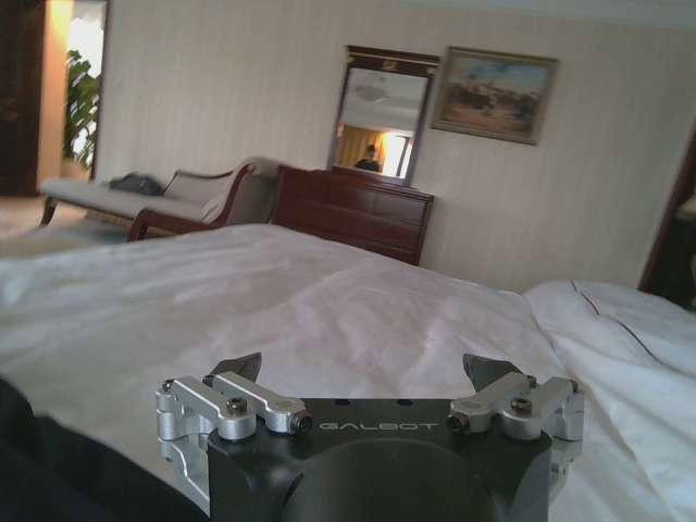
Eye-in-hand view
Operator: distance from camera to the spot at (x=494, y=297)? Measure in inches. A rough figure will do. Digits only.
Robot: 50
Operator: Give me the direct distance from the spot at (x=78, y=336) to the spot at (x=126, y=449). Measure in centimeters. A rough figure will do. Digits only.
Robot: 20
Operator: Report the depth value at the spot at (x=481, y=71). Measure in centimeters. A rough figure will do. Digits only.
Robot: 314
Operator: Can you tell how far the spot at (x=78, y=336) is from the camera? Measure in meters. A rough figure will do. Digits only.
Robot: 0.49
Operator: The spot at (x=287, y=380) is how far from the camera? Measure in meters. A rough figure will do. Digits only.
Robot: 0.51
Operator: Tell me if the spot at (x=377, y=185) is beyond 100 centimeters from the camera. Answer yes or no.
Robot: yes
